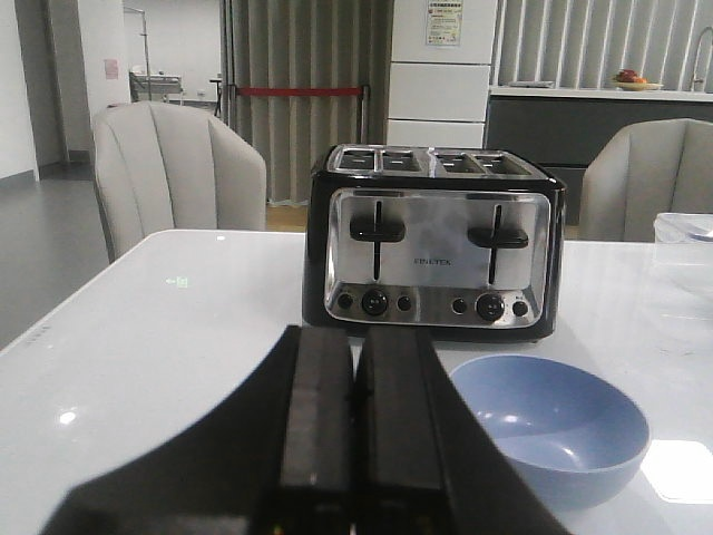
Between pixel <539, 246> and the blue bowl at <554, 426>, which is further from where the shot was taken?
Pixel <539, 246>
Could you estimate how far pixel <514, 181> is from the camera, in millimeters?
517 millimeters
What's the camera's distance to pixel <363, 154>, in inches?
26.4 inches
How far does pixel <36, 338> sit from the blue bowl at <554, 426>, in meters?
0.497 meters
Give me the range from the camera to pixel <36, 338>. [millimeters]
557 millimeters
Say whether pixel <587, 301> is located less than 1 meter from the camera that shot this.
Yes
